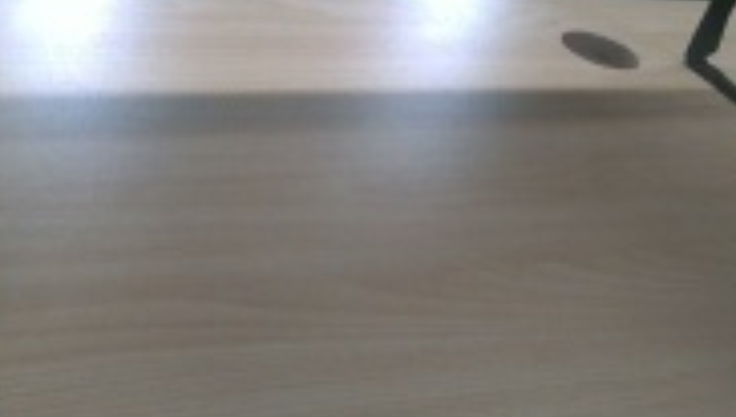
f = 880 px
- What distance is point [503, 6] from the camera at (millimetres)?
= 579
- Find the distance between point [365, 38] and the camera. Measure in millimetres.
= 483
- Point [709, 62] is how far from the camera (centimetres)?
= 54.9
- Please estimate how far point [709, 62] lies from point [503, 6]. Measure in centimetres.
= 12.9
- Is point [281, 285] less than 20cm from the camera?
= No.
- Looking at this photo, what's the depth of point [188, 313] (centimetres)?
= 27.3
